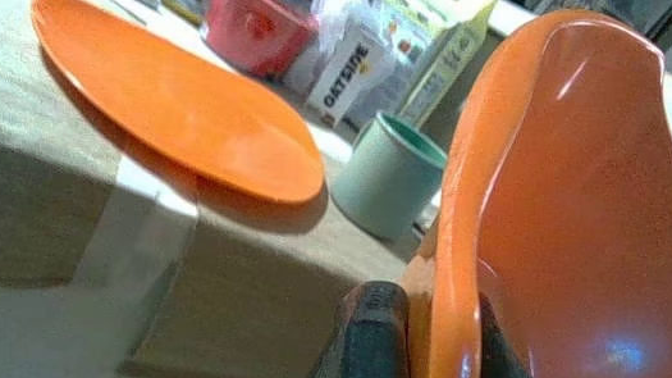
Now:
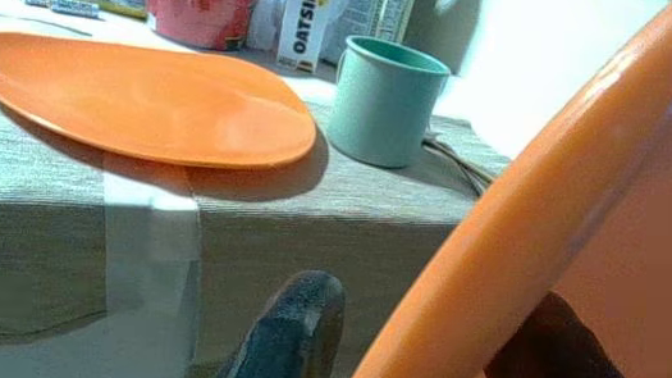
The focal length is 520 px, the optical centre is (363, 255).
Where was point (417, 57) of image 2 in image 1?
[430, 148]
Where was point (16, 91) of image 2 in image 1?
[65, 52]
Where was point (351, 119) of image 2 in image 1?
[358, 183]
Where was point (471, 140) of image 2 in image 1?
hidden
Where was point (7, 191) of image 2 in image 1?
[28, 140]
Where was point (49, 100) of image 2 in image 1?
[93, 71]
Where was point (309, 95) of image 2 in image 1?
[325, 147]
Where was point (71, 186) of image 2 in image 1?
[88, 156]
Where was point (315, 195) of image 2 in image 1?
[306, 240]
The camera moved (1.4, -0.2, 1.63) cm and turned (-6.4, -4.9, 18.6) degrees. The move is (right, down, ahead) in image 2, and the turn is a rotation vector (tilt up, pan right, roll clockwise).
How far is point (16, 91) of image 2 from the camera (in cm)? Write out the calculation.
Match in image 1: (65, 52)
Lens distortion: small
Corrected for the turn = (65, 52) rotated by (6.4, 4.9, -18.6) degrees = (54, 95)
Disparity in x = 54 - 16 = 38 px
Pixels from centre = 54 - 363 = -309 px
Depth = (focal length * move right - pixels from centre * move ahead) / disparity = (520 * 1.4 - (-309) * 1.63) / 38 = (728 - (-503.67)) / 38 = 1231.67 / 38 = 32.4 cm
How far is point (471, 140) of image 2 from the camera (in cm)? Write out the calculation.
Match in image 1: hidden, so can't triangulate
Depth by eye ≈ 55.8 cm
